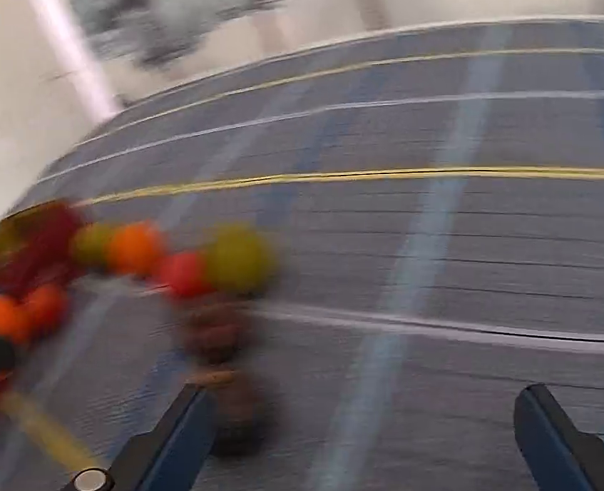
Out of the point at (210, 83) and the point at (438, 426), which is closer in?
It's the point at (438, 426).
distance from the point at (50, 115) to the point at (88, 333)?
Best guess: 185 cm.
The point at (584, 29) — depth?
I'd say 35 cm.
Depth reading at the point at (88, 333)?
26 cm from the camera.
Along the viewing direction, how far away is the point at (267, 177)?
It's roughly 31 cm from the lens.
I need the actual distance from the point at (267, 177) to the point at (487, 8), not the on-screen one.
70 cm or so.
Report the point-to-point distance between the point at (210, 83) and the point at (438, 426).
About 64 cm.
